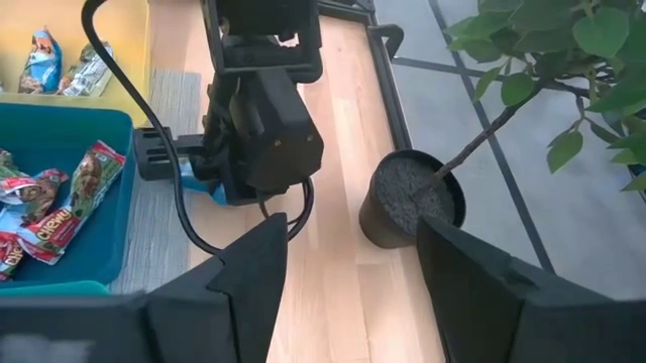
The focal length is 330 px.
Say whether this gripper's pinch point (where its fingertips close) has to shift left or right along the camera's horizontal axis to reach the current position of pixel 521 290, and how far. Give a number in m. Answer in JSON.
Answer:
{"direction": "right", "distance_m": 0.027}

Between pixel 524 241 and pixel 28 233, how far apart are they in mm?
1863

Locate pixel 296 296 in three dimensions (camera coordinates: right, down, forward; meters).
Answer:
(-0.030, 0.137, 0.380)

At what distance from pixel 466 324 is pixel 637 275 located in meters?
2.454

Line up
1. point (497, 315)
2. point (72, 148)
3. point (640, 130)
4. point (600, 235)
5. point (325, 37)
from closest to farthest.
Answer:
point (497, 315) < point (640, 130) < point (72, 148) < point (325, 37) < point (600, 235)

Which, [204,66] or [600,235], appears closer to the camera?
[204,66]

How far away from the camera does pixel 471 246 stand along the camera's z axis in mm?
81

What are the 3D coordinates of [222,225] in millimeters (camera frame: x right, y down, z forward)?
(-121, 56, 397)

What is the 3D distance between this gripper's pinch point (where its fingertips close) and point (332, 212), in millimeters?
340

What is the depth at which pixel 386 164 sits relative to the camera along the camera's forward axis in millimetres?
399

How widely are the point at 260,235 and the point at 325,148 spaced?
412 mm

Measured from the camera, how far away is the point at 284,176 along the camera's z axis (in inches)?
10.04

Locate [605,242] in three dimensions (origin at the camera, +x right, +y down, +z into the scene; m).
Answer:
(1.603, 0.357, 1.819)

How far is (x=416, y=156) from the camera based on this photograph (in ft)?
1.352

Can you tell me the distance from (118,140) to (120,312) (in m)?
0.410

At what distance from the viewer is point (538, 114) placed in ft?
7.126

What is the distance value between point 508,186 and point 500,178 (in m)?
0.062

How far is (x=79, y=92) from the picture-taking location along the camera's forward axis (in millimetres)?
395

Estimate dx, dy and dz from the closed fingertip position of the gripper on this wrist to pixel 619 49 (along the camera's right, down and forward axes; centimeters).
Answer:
(11.3, -7.2, 2.4)

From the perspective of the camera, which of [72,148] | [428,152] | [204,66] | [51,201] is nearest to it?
[51,201]

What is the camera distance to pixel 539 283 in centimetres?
6.2

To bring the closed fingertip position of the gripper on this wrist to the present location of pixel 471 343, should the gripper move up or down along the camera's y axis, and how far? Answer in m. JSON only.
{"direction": "down", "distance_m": 0.020}

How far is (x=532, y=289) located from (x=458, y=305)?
0.96 inches

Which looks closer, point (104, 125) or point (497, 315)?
point (497, 315)

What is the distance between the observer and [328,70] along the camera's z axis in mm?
578

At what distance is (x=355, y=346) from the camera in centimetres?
37.0

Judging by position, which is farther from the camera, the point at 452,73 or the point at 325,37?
the point at 452,73
